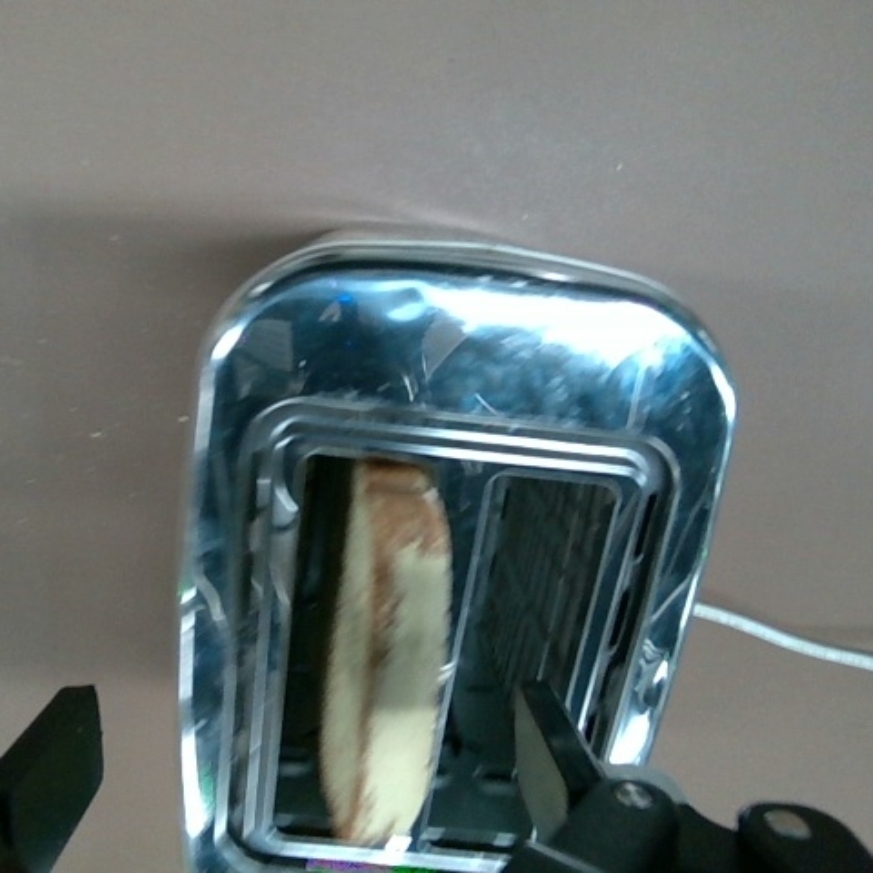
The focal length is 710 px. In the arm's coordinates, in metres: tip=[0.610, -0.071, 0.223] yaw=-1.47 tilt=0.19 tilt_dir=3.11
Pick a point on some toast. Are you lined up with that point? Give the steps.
Toast: pixel (388, 655)
Spot straight below the gripper: (321, 593)
Offset right in the picture ≈ 0.019 m
Offset up in the picture ≈ 0.001 m
Picture right, in the arm's axes = (cos(yaw), sin(yaw)) = (cos(-1.47), sin(-1.47)) = (0.101, -0.995)
Picture up, in the arm's axes = (-sin(yaw), cos(yaw)) = (0.995, 0.101)
Move = offset right * picture right + offset up * picture up = 0.019 * (0.101, -0.995) + 0.001 * (0.995, 0.101) = (0.003, -0.019) m
New position = tip + move = (0.610, -0.071) + (0.003, -0.019) = (0.613, -0.090) m
Distance to move = sqrt(0.003^2 + (-0.019)^2) = 0.019 m
Lined up (within 0.02 m)? 0.019 < 0.02, so yes
